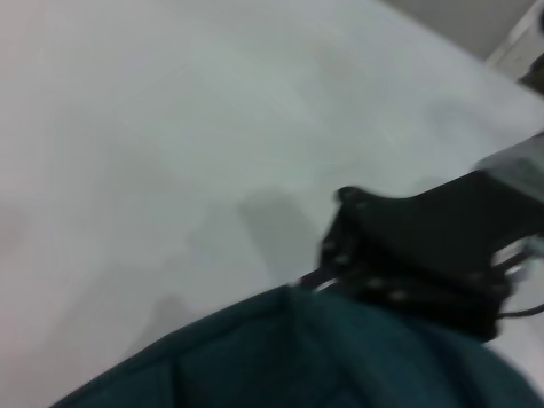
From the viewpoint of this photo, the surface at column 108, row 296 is 375 millimeters away.
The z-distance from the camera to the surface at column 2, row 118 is 414 millimeters.
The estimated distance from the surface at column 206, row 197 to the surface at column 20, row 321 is 144 millimeters.
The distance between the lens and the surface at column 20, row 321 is 346 millimeters.
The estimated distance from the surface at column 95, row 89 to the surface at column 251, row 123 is 114 millimeters.
